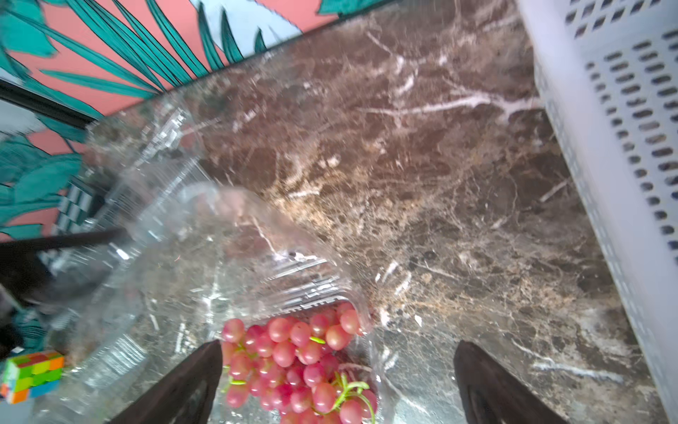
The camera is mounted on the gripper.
Operator: Determine if the end effector, advanced 9.8 in along its pointing direction, would still be short of the white basket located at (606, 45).
Robot: No.
Operator: Up or down in the image to point at the white basket?
Robot: up
Operator: Which way, and how far, should the hand shift sideways to be centered on the white basket, in inches? Number only. Positive means right.
Robot: +7.8
